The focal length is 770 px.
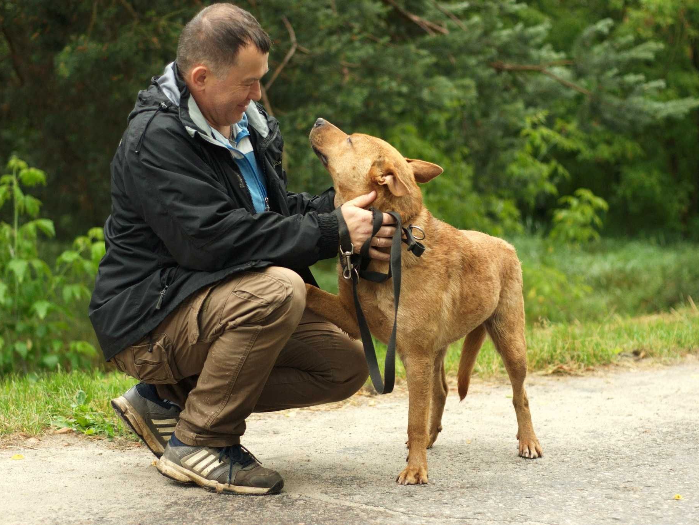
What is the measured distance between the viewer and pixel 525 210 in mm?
25100

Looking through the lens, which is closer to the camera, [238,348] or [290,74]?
[238,348]

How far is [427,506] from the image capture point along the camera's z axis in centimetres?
327

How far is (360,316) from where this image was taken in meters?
3.73

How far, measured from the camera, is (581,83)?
35.0ft

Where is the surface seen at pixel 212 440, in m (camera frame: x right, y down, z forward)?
(-0.62, 0.80, 3.48)

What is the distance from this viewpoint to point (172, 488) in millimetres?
3498

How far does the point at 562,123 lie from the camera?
14495 millimetres

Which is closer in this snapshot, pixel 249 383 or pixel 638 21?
pixel 249 383

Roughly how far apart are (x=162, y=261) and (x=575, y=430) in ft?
8.53

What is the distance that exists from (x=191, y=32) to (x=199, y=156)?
0.58 m

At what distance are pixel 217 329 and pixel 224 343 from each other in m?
0.06

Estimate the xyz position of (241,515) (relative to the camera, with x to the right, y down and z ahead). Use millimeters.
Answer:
(-436, 1023, 3130)

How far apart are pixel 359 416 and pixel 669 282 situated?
900 centimetres

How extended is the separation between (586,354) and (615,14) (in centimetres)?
1863

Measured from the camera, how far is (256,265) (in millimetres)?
3435

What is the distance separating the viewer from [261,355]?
134 inches

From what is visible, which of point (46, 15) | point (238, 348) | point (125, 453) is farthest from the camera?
point (46, 15)

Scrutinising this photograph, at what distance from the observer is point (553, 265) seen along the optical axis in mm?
13880

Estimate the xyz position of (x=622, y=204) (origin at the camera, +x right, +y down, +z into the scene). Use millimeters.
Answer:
(8459, -1790, 23908)

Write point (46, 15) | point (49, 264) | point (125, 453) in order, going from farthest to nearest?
1. point (49, 264)
2. point (46, 15)
3. point (125, 453)

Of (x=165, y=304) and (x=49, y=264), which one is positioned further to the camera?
(x=49, y=264)

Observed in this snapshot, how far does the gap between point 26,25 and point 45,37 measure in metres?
0.28
